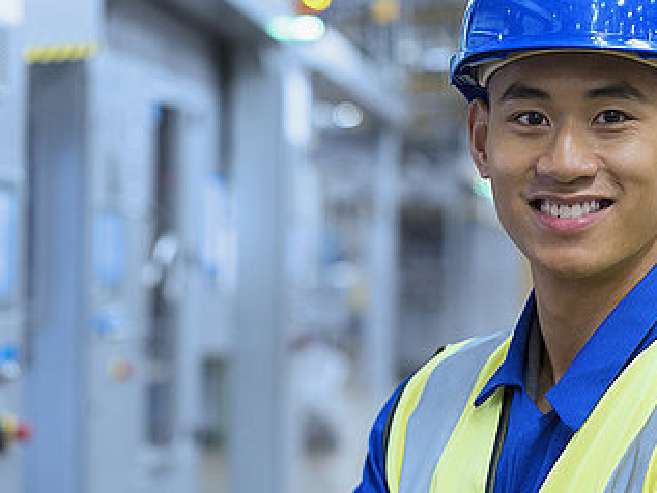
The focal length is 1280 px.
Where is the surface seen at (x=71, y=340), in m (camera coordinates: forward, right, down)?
(3.85, -0.78, 0.28)

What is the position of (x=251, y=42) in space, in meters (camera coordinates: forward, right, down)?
(5.54, -0.33, -0.89)

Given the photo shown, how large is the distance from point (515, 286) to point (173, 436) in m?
11.4

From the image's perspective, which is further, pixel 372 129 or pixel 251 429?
pixel 372 129

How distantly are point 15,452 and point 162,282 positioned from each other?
1869mm

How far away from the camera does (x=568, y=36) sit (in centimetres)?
127

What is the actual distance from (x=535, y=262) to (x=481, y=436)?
206 millimetres

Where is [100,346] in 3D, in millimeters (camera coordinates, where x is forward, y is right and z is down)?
(4013, -717, 316)

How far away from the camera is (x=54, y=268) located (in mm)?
3800

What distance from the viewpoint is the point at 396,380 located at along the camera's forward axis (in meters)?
14.1

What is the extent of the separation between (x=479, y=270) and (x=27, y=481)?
13130 mm

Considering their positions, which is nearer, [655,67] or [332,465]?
[655,67]

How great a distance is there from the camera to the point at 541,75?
132 centimetres

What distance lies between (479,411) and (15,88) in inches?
73.5

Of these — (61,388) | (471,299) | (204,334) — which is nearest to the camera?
(61,388)

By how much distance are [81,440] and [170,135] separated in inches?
62.0

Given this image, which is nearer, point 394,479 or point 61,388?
point 394,479

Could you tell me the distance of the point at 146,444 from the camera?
4.82 m

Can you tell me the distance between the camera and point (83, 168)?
376cm

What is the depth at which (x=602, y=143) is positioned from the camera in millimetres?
1311

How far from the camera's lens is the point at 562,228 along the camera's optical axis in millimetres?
1321

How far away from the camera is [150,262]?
15.7ft

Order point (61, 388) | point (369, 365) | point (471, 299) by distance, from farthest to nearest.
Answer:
1. point (471, 299)
2. point (369, 365)
3. point (61, 388)
